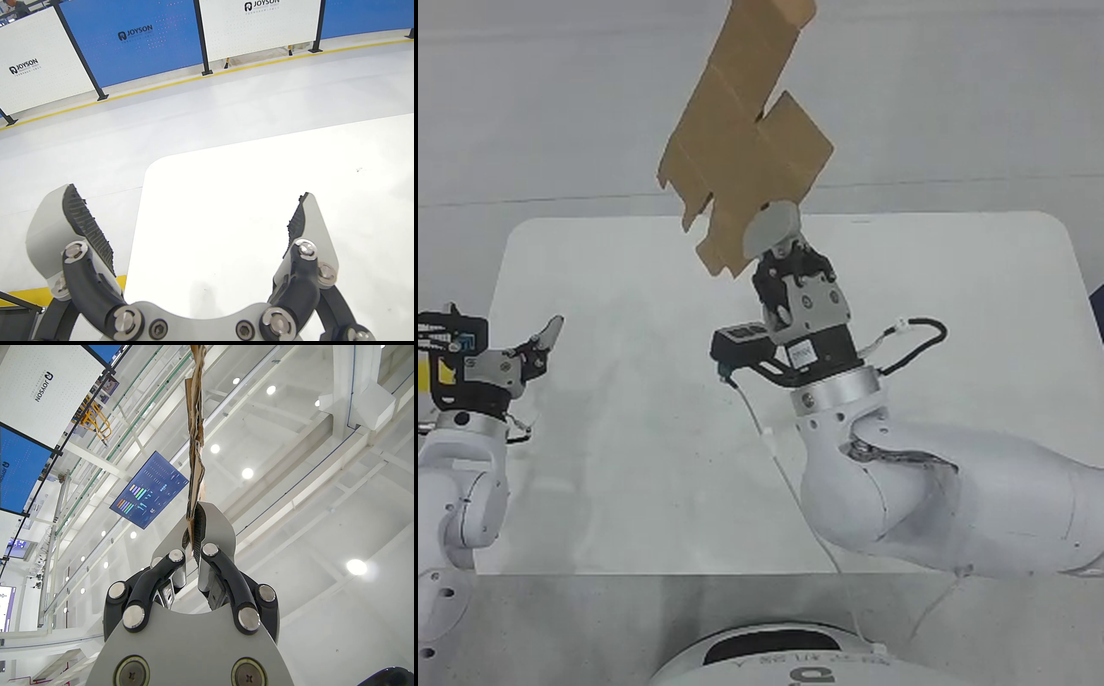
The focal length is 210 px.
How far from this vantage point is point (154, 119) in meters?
2.07

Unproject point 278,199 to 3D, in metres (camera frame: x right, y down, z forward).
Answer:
(0.114, 0.047, 0.327)

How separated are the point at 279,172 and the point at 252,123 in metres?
1.46

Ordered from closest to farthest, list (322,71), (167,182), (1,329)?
(167,182) → (1,329) → (322,71)

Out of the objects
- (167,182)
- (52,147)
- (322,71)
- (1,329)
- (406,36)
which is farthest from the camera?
(406,36)

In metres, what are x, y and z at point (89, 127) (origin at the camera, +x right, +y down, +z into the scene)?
(-1.270, -0.474, 2.186)

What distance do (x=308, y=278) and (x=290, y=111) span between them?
1920 millimetres

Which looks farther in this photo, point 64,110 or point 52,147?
point 64,110

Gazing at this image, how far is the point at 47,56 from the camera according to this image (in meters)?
2.37

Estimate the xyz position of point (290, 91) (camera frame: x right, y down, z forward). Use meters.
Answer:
(0.812, -0.770, 2.060)

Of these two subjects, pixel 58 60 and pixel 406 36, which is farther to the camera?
pixel 406 36

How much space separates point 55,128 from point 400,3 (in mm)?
4573

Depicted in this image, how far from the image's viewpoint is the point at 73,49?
2379 mm

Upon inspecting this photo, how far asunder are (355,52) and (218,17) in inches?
68.43

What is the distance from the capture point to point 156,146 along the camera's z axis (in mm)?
1720

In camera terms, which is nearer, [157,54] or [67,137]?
[67,137]

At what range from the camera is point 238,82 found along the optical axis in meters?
2.40

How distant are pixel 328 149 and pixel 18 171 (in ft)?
7.91

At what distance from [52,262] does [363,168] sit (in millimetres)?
430

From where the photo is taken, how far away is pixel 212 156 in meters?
0.43

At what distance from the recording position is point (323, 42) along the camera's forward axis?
284.8 centimetres

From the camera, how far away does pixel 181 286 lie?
0.25 m

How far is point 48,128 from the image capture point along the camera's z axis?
234.8cm
